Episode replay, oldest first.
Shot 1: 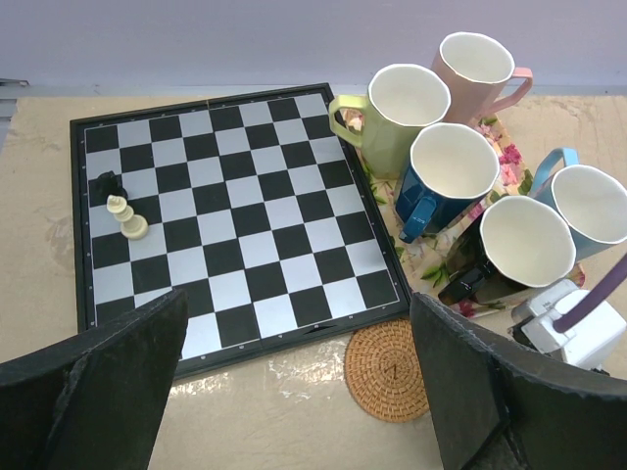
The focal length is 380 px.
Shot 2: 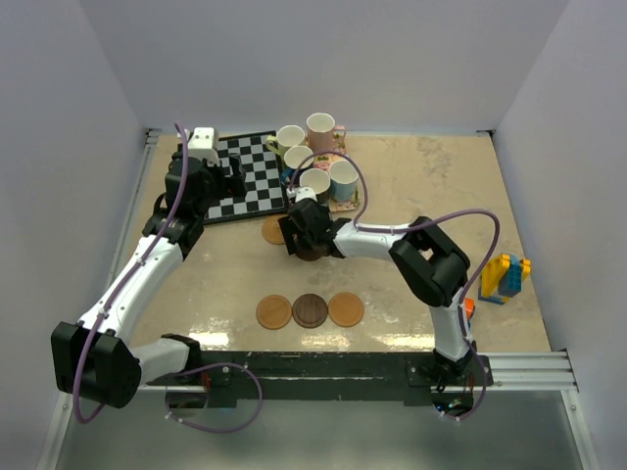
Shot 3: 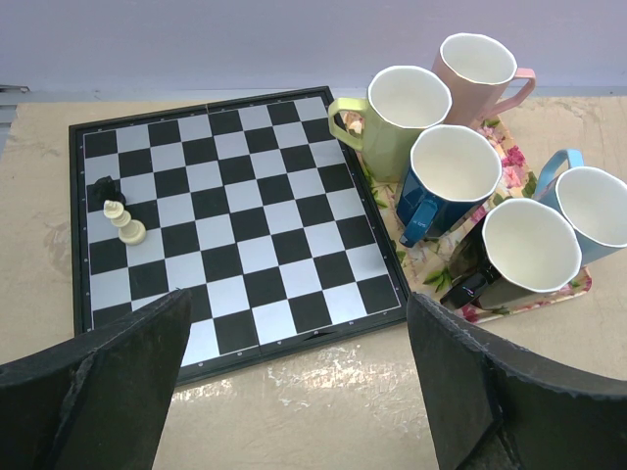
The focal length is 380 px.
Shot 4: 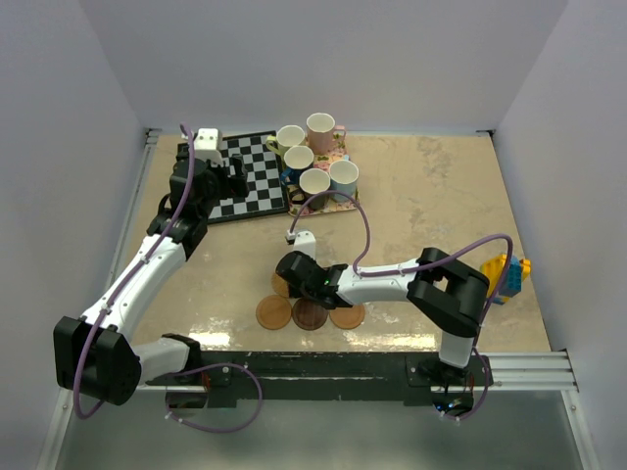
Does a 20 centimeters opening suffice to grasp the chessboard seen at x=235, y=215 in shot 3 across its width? no
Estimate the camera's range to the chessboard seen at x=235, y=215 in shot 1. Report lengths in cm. I'd say 40.8 centimeters.
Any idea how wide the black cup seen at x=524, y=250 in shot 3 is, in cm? 8.1 centimeters or so.
